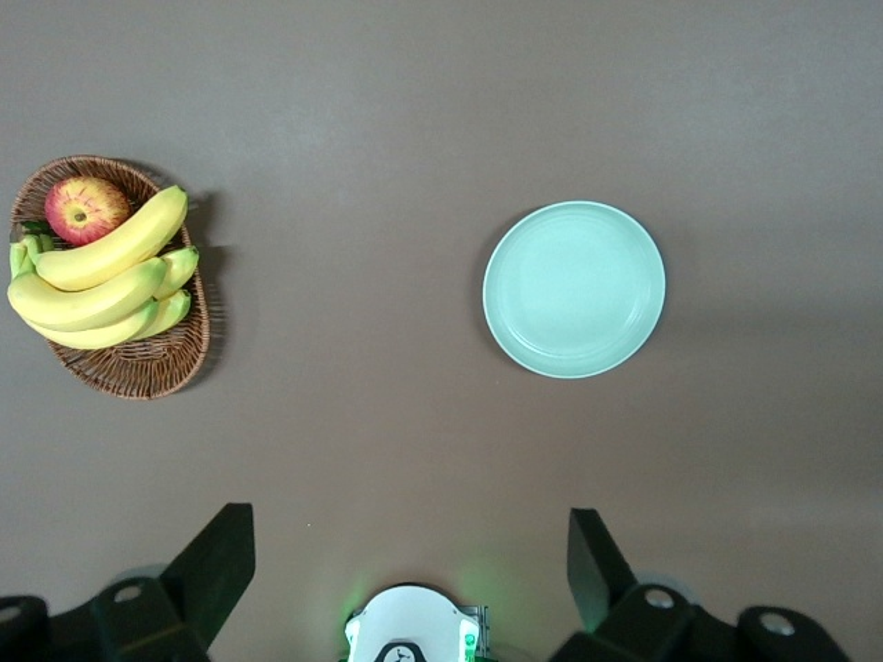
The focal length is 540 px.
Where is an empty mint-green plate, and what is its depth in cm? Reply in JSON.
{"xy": [574, 288], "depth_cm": 60.5}
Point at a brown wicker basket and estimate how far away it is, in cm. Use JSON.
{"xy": [140, 370], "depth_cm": 65.2}
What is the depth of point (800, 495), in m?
0.670
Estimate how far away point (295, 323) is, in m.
0.638
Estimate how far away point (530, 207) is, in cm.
58.8
